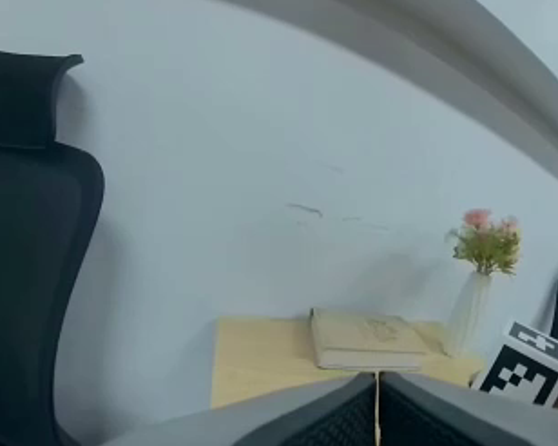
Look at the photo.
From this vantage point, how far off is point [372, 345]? Approximately 0.463 meters.
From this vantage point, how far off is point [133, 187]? Approximately 0.539 meters.
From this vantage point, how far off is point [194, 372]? Approximately 0.617 meters.
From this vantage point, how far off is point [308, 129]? Approximately 0.548 meters.
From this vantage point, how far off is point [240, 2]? Approximately 0.485 meters.
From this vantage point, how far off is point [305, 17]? Approximately 0.500 meters.
